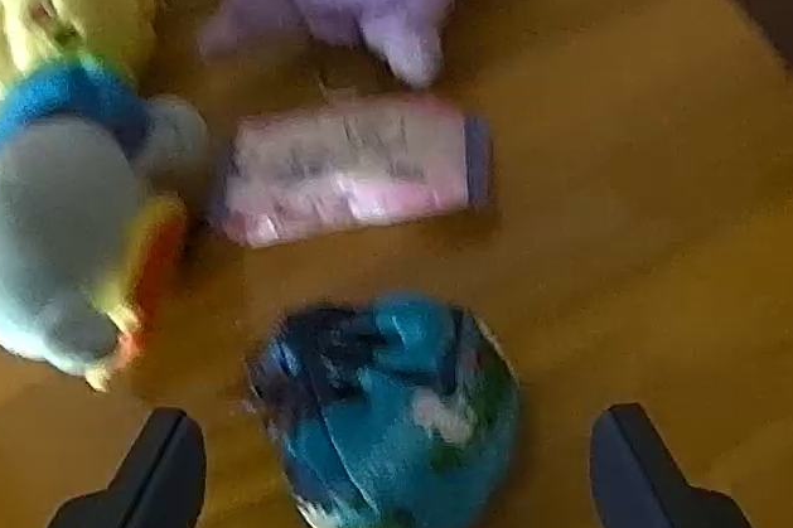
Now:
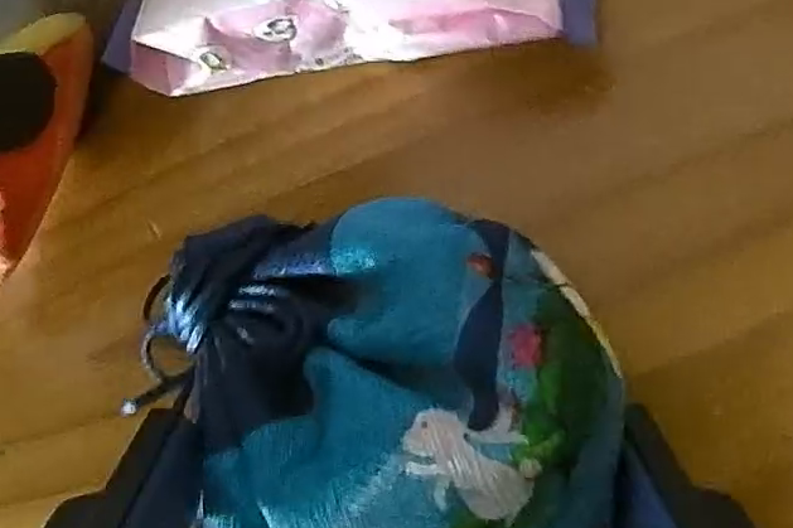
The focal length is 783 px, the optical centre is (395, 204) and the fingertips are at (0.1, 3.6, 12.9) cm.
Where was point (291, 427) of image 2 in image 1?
[350, 403]
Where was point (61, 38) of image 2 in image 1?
[175, 210]
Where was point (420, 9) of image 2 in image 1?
[392, 193]
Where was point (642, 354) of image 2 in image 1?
[525, 370]
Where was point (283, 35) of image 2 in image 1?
[317, 209]
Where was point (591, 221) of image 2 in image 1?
[492, 301]
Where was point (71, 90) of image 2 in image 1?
[173, 240]
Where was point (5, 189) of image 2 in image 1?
[141, 303]
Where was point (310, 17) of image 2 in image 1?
[332, 198]
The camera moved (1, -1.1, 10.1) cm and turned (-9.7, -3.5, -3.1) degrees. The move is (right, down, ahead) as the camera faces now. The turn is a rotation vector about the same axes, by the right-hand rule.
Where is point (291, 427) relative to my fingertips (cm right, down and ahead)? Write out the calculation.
Match in image 1: (350, 403)
Lens distortion: small
With the camera's turn undone = (350, 403) rotated by (9.7, 3.5, 3.1) degrees = (392, 265)
Parallax in y = 265 - 427 = -162 px
Pixels from centre = 265 - 204 = 61 px
Depth = (focal length * move down - pixels from centre * move ahead) / parallax = (783 * (-1.1) - 61 * 10.1) / (-162) = (-861.3 - 616.1) / (-162) = -1477.4 / (-162) = 9.1 cm
Right of the camera = (x - centre x) * depth / focal length = (291 - 395) * 9.1 / 783 = -1.2 cm
Down from the camera = (y - centre y) * depth / focal length = (427 - 204) * 9.1 / 783 = 2.6 cm
Offset = (right, down, depth) - fingertips = (-1.2, 2.6, 9.1) - (0.1, 3.6, 12.9) = (-1.3, -1.0, -3.8) cm
Between the fingers? no
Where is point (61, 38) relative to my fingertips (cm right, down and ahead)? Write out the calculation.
Match in image 1: (175, 210)
Lens distortion: too large to triangulate
Depth by eye ≈ 14.0 cm
Right of the camera ≈ -6.5 cm
Down from the camera ≈ -3.2 cm
Offset = (right, down, depth) - fingertips = (-6.5, -3.2, 14.0) - (0.1, 3.6, 12.9) = (-6.6, -6.8, 1.1) cm
Between the fingers? no
